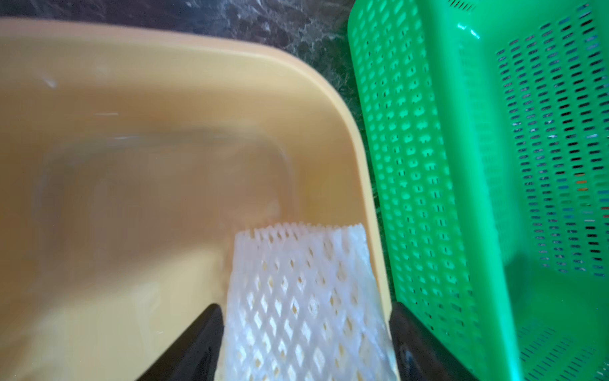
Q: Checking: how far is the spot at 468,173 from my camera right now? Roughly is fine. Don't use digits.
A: Four inches.
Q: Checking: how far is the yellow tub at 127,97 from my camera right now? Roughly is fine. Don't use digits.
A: Four inches.
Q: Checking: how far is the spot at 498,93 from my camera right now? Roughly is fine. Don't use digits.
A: Ten inches.
